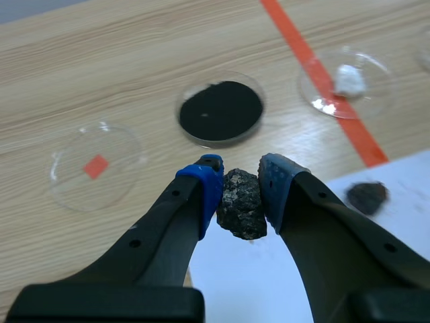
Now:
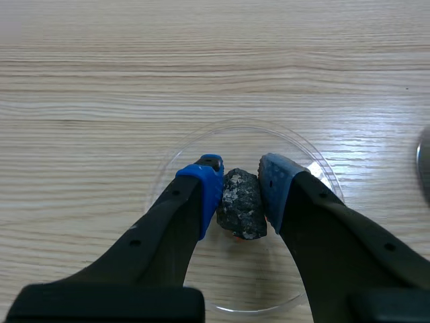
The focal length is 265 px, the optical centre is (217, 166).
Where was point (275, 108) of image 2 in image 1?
[118, 114]
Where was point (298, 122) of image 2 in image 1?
[130, 117]
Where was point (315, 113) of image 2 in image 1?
[138, 110]
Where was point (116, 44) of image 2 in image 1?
[28, 108]
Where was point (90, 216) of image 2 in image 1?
[27, 194]
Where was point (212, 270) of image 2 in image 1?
[94, 194]
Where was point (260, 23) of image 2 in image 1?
[107, 75]
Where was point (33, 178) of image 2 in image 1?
out of view
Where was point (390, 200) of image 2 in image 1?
[175, 137]
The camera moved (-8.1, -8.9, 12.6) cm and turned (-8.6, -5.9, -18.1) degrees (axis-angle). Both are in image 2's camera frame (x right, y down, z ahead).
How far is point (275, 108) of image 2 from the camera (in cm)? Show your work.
Same point in image 1: (118, 114)
Lens distortion: small
Without the rotation = (118, 114) rotated by (8.6, 5.9, 18.1) degrees = (171, 49)
Disparity in x = 171 - 275 = -104 px
Pixels from centre = 171 - 217 = -46 px
Depth = (focal length * move right - pixels from centre * move ahead) / disparity = (265 * (-8.1) - (-46) * 12.6) / (-104) = (-2146.5 - (-579.6)) / (-104) = -1566.9 / (-104) = 15.1 cm
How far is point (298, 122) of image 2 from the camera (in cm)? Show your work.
Same point in image 1: (130, 117)
Lens distortion: small
Without the rotation = (130, 117) rotated by (8.6, 5.9, 18.1) degrees = (182, 55)
Disparity in x = 182 - 298 = -116 px
Pixels from centre = 182 - 217 = -35 px
Depth = (focal length * move right - pixels from centre * move ahead) / disparity = (265 * (-8.1) - (-35) * 12.6) / (-116) = (-2146.5 - (-441)) / (-116) = -1705.5 / (-116) = 14.7 cm
